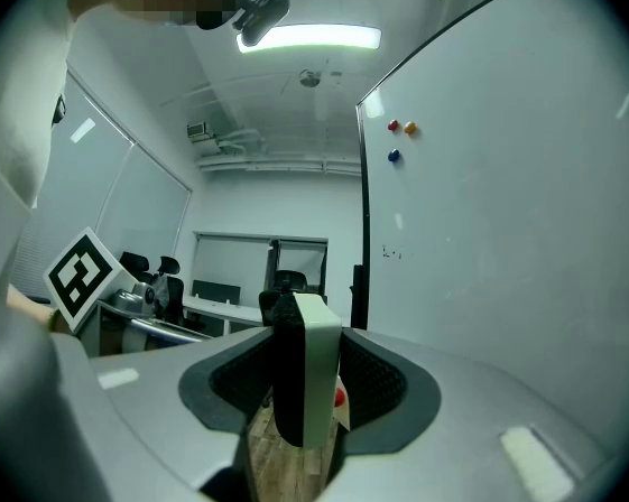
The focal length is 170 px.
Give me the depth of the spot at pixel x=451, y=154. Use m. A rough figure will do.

Depth: 0.2 meters.

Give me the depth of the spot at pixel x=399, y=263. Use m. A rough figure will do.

Depth: 0.3 meters.

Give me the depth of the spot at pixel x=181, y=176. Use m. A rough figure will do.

Depth: 2.0 meters.

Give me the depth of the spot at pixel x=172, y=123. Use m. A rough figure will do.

Depth: 1.5 meters.

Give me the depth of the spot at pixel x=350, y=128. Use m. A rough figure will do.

Depth: 2.2 meters.

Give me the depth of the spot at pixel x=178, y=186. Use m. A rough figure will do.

Depth: 2.0 meters.

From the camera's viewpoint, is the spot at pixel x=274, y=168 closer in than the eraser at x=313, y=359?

No

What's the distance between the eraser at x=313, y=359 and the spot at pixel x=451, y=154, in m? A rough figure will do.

approx 0.3 meters

